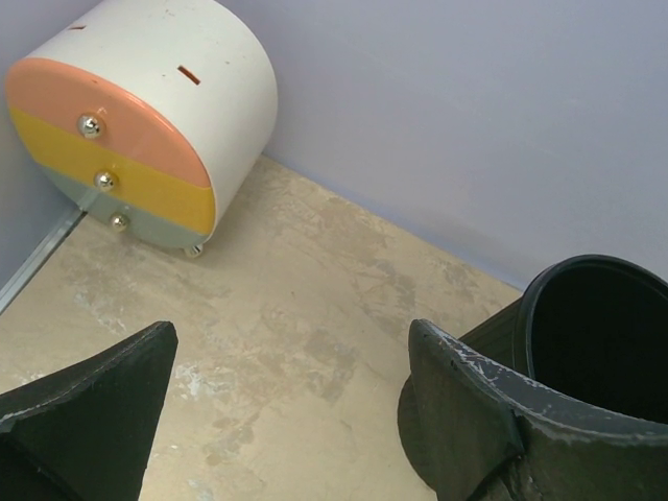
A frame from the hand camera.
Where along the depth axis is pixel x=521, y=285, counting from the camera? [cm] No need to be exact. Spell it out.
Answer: seventy-three centimetres
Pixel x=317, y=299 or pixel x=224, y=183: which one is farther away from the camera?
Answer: pixel x=317, y=299
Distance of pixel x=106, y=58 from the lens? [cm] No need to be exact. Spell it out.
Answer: thirty-eight centimetres
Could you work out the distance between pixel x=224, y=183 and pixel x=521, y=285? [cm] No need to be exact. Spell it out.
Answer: fifty-one centimetres
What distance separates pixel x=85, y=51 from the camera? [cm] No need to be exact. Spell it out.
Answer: thirty-eight centimetres
